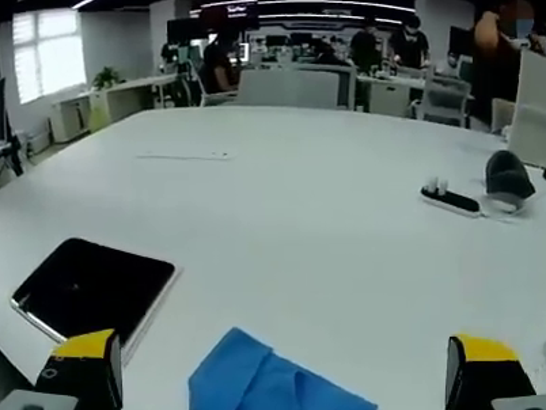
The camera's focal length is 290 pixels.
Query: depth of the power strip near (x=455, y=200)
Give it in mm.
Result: Roughly 453 millimetres
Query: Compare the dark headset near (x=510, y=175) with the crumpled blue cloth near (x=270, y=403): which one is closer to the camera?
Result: The crumpled blue cloth
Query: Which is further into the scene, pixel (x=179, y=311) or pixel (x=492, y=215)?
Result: Pixel (x=492, y=215)
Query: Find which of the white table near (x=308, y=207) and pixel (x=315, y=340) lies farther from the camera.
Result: The white table near (x=308, y=207)
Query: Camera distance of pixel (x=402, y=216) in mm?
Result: Roughly 437 millimetres
